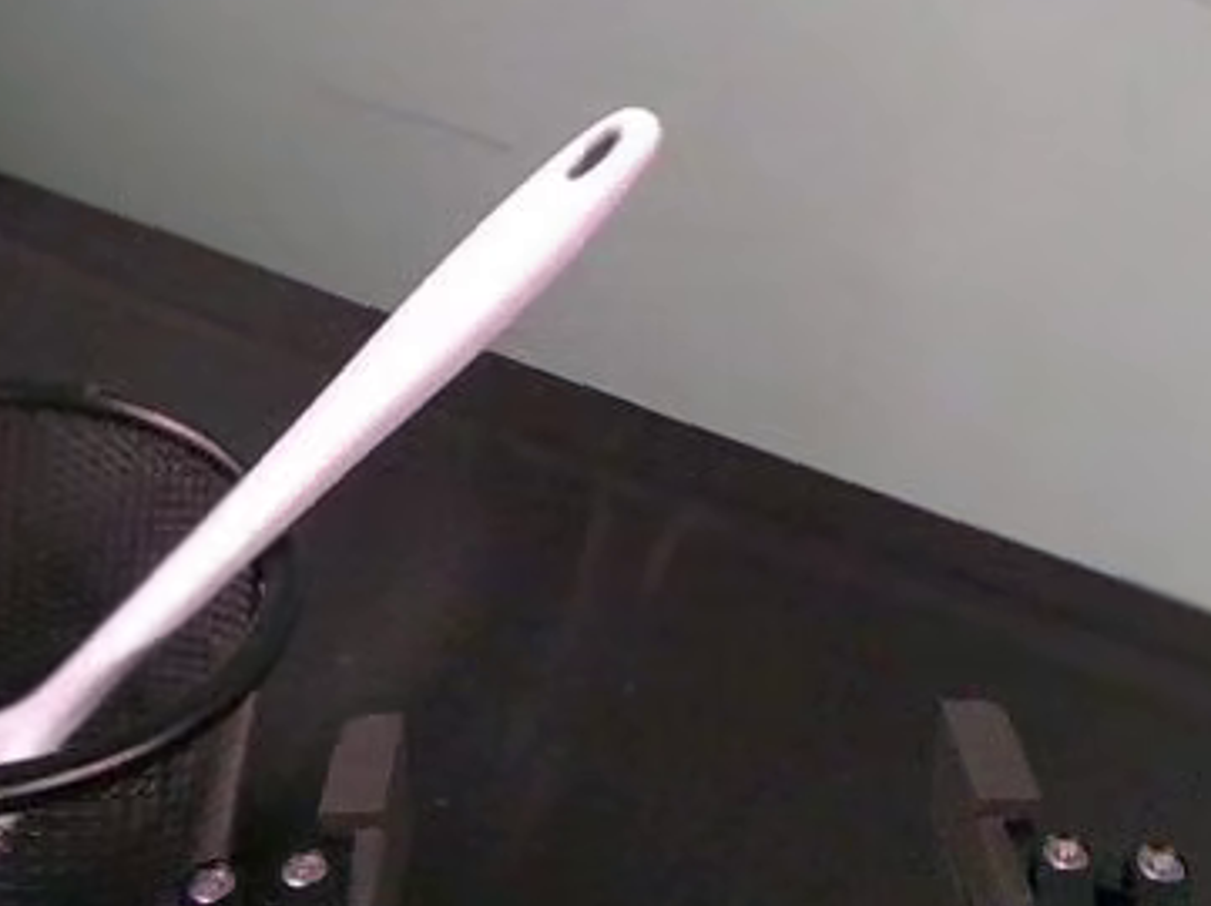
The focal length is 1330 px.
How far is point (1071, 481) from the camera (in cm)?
74.9
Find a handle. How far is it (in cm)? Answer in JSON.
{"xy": [521, 246], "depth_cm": 20.0}
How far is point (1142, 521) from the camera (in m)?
0.747
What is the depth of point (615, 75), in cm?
73.1
